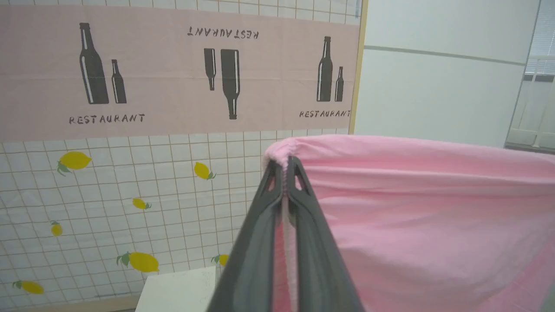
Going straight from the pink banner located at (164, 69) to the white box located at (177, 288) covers 64.9 centimeters.
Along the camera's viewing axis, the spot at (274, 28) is 55.8 centimeters out.
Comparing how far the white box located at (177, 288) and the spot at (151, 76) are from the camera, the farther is the white box located at (177, 288).
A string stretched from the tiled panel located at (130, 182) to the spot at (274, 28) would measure 57.4 centimeters.
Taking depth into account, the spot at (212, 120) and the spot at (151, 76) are 17.9 centimeters apart.
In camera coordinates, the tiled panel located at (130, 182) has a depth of 58.1 centimeters.
